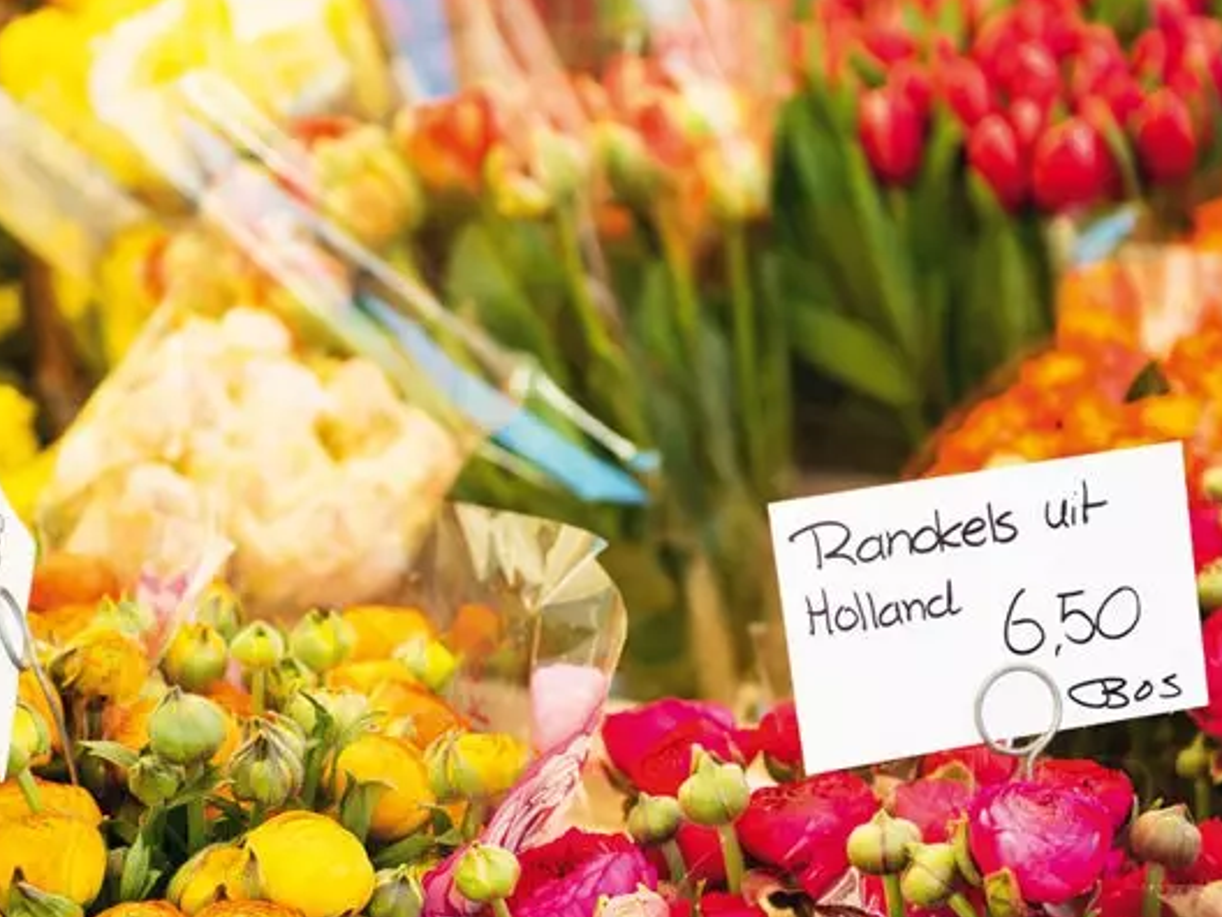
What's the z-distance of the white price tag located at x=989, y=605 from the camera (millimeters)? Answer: 1016 mm
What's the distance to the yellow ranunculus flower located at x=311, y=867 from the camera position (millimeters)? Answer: 973 mm
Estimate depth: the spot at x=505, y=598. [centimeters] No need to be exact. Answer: 119 cm
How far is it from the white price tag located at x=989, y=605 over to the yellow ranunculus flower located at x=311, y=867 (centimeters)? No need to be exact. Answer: 21 cm
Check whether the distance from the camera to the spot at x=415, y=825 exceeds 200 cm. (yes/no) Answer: no
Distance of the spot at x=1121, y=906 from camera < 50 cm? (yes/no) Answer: no
